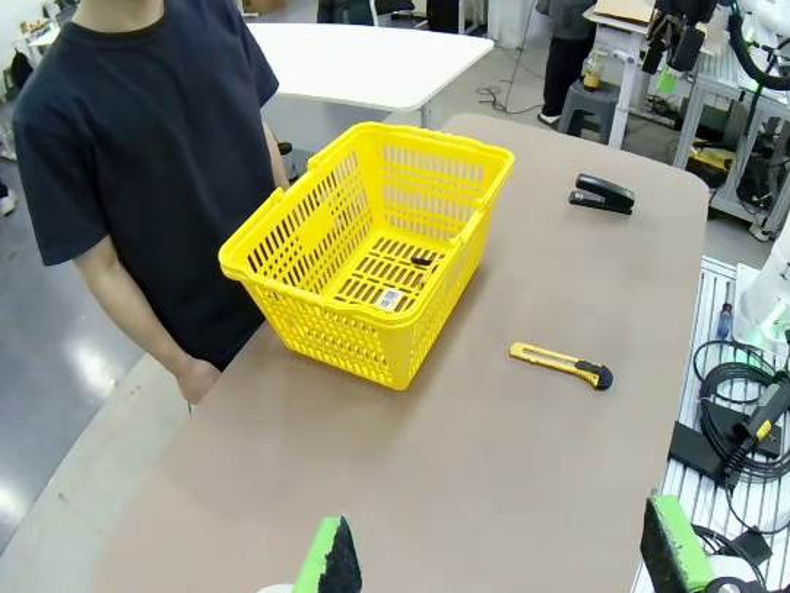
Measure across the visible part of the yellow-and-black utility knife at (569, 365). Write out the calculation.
Physical span ~ 14.2 cm
Edge pixels: (514, 344), (611, 381)
Span in the image = sqrt((611 - 514)**2 + (381 - 344)**2) = 104 px
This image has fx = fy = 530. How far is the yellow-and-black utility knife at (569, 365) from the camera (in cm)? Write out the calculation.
Depth = focal length * physical span / span in the image = 530 * 14.2 / 104 = 72.4 cm
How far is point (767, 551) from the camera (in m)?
0.668
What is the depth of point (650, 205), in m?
0.953
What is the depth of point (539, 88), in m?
3.266
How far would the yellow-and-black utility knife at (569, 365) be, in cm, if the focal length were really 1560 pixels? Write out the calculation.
Depth = focal length * physical span / span in the image = 1560 * 14.2 / 104 = 213.0 cm
